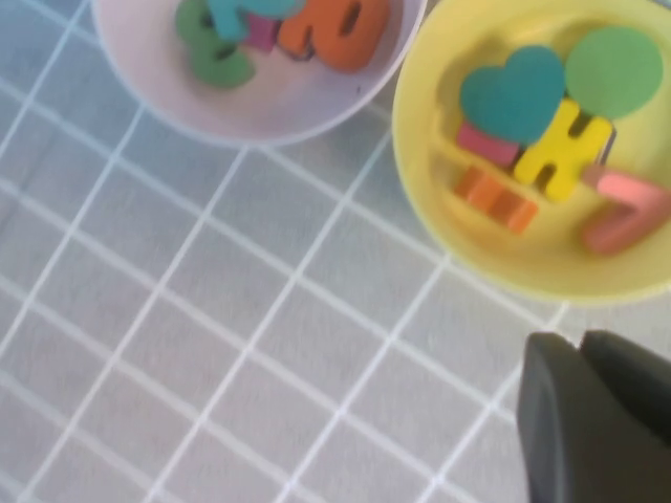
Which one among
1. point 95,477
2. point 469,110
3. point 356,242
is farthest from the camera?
point 95,477

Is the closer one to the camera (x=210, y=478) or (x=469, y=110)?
(x=469, y=110)

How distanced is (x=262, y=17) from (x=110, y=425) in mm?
190

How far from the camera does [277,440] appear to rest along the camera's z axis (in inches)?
10.85

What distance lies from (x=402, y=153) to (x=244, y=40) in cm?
9.0

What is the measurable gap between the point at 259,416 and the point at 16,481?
12.4 centimetres

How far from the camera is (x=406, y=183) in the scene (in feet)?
0.696

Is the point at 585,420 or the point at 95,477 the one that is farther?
the point at 95,477

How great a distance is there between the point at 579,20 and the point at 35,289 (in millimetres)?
256

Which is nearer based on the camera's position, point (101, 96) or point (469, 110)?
point (469, 110)

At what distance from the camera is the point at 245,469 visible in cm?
27.9

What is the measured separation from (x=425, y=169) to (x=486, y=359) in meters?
0.082

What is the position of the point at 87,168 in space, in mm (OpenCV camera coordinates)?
(-107, -41, 286)

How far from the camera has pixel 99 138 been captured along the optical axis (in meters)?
0.284

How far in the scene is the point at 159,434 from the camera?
28.5 cm

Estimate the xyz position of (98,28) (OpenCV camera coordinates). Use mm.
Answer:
(-84, -85, 235)

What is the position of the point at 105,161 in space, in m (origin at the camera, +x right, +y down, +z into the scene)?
(-0.099, -0.043, 0.284)

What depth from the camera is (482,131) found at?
235 millimetres

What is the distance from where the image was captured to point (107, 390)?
0.289m

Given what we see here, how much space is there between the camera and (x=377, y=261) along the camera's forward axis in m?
0.264

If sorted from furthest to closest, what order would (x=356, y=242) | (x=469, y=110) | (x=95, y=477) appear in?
(x=95, y=477), (x=356, y=242), (x=469, y=110)

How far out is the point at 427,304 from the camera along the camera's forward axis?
0.261m

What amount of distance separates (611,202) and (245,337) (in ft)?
0.516
